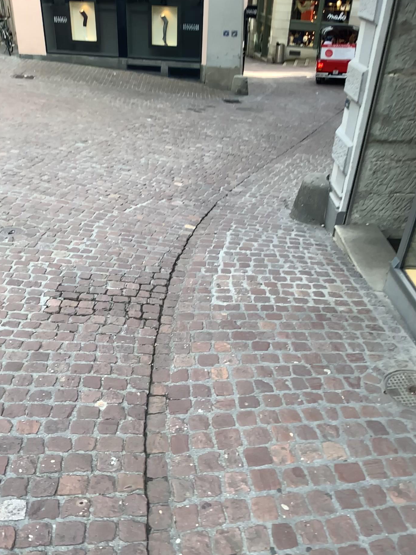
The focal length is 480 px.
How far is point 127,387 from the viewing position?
223 centimetres

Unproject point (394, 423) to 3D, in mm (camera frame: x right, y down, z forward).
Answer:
(798, 624, 2059)

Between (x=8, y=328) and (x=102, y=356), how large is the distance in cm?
57

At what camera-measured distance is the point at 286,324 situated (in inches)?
110

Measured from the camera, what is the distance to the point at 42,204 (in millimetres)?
4371

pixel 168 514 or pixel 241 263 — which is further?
pixel 241 263

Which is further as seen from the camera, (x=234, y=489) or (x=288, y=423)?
(x=288, y=423)

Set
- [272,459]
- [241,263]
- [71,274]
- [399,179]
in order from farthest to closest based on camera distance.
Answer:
[399,179] > [241,263] > [71,274] > [272,459]

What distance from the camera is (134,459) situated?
1845mm

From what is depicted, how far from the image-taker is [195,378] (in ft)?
7.62

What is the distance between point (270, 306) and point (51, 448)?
158 centimetres

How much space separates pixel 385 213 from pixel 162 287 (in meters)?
2.15

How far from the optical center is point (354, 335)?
2691 millimetres

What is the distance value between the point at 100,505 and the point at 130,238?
2517mm

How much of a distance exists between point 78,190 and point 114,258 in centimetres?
158

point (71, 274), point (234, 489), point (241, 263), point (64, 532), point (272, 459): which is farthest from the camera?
point (241, 263)

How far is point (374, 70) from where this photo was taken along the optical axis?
11.5ft

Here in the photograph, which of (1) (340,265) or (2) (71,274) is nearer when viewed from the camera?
(2) (71,274)

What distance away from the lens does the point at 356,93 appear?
3637mm

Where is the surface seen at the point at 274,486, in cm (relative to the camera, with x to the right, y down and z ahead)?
(24, 76, 175)

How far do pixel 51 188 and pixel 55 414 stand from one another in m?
3.25

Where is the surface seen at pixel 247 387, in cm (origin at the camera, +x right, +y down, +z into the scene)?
(19, 52, 227)

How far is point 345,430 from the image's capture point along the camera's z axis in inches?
79.1
